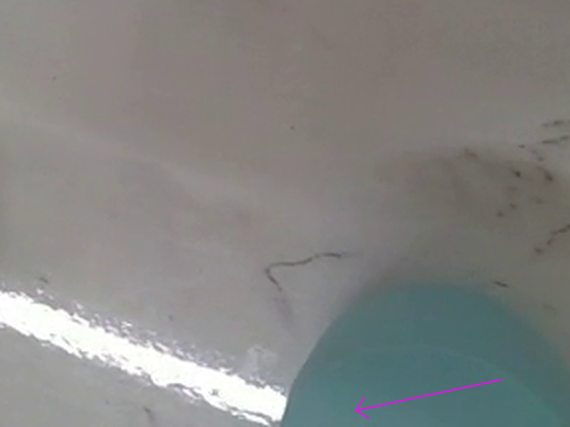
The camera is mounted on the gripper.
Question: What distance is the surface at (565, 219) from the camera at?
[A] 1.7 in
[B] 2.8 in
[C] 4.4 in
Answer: C

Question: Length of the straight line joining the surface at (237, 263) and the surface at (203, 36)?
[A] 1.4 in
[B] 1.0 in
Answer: A

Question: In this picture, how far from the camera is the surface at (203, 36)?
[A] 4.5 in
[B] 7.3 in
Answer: A

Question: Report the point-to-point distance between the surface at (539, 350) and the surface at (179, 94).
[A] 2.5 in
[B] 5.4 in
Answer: A

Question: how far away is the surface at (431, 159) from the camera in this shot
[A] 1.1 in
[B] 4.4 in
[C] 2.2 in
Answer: B

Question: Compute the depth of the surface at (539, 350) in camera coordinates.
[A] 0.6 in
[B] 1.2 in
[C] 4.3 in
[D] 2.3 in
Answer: C

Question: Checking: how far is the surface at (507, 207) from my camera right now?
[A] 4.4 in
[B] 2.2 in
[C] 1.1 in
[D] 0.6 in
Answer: A

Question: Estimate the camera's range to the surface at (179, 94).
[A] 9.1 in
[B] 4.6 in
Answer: B

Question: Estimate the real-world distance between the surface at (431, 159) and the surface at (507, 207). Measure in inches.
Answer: 0.5 in

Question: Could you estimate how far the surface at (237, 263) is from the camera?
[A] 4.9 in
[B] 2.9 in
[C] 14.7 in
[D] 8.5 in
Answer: A

